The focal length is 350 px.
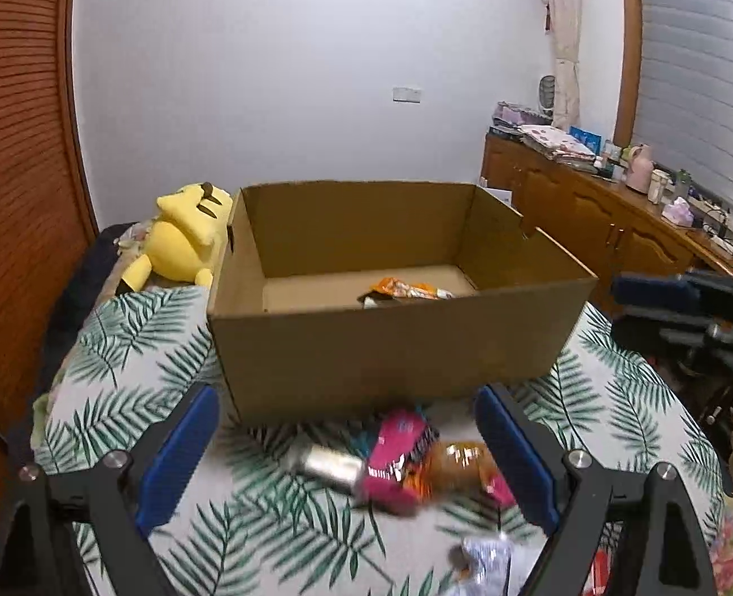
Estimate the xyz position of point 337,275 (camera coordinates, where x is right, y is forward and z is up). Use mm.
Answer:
(-38, 448, 28)

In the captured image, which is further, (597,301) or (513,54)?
(513,54)

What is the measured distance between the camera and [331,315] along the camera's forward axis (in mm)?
197

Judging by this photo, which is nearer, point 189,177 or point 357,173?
point 189,177

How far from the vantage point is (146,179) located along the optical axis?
5.385 ft

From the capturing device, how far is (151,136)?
4.941 feet

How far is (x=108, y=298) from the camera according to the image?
26.99 inches

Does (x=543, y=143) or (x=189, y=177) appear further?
(x=189, y=177)

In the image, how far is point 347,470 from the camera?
0.730 feet

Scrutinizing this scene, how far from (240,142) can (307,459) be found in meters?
1.89

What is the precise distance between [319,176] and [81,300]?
1.55 m

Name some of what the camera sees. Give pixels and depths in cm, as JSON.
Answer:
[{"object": "yellow plush toy", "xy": [183, 238], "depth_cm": 77.5}, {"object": "open cardboard box", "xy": [397, 346], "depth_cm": 22.7}, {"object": "wooden cabinet", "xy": [606, 233], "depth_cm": 125.5}, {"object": "orange-brown packet", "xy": [465, 461], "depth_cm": 21.2}, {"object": "leaf-print bedspread", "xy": [251, 538], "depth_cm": 18.2}, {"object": "silver wrapper", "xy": [330, 465], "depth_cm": 22.4}]

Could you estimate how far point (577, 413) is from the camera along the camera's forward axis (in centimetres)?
28.2

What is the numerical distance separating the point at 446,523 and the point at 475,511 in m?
0.03

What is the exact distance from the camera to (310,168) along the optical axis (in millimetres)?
1904

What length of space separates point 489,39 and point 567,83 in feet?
1.86

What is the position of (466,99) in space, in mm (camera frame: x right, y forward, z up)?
(643, 1858, 1235)

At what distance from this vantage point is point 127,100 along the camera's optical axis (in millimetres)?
1332
